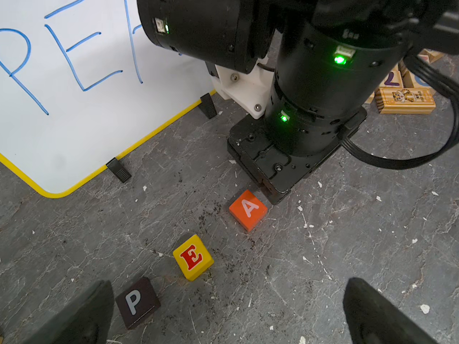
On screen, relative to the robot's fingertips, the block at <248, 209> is higher.
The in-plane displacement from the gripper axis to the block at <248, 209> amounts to 2 cm to the right and 7 cm down.
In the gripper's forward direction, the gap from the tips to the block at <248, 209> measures 14 cm.
